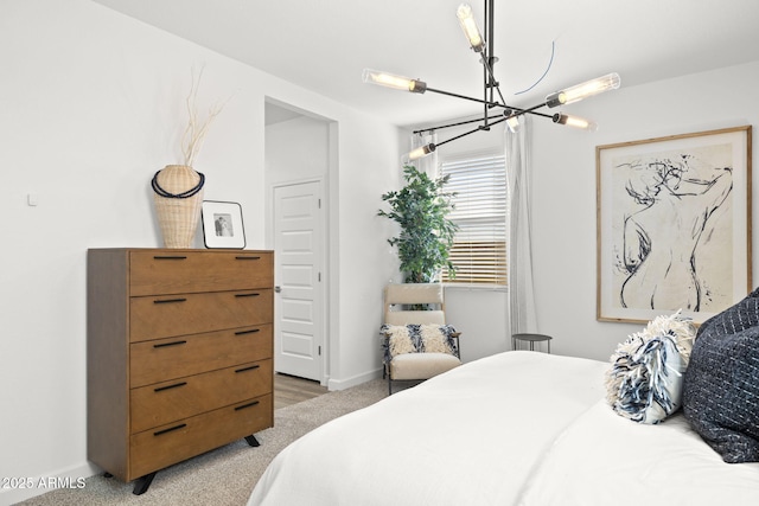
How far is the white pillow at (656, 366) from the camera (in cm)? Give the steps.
Edges: (680, 309), (654, 424)
Real size: about 37.1 cm
Apparent size = sqrt((680 - 654)^2 + (424 - 309)^2) = 118 px
Focal length: about 470 px
Distance = focal length * real size / apparent size = 470 * 37.1 / 118 = 147.8 cm
